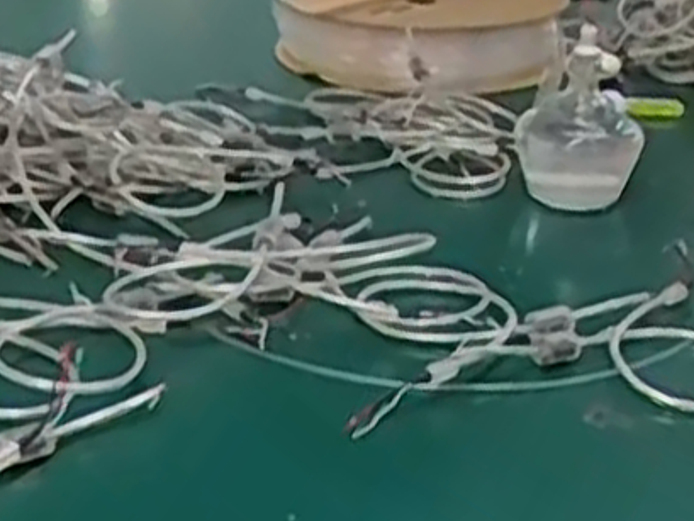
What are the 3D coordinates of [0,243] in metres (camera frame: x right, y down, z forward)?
(-0.217, -0.011, 0.778)

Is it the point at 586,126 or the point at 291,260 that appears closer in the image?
the point at 291,260

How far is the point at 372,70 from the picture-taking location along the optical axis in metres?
1.089

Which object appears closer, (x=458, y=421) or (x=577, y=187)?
(x=458, y=421)

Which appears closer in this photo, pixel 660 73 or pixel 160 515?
pixel 160 515

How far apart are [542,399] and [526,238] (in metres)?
0.270

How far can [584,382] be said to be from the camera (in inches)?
25.08

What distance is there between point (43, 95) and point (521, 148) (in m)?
0.343

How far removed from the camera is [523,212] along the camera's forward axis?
2.887ft

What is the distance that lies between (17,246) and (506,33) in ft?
1.785

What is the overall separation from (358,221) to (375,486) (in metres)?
0.281

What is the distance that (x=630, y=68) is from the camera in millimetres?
1192

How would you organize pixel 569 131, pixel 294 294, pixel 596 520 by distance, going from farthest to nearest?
1. pixel 569 131
2. pixel 294 294
3. pixel 596 520

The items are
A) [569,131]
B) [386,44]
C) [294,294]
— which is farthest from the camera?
[386,44]

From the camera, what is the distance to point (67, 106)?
876 mm

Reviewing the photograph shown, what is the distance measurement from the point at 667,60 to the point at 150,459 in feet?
2.522

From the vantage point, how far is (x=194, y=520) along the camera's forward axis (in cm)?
56.6

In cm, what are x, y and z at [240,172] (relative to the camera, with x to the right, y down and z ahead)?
(-7.7, -6.4, 88.8)

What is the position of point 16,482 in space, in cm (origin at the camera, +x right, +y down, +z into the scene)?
(-14.8, 9.9, 56.0)

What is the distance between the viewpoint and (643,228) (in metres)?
0.872

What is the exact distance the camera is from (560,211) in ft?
2.863

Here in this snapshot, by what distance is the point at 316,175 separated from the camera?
902 mm

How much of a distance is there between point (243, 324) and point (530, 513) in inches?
8.04
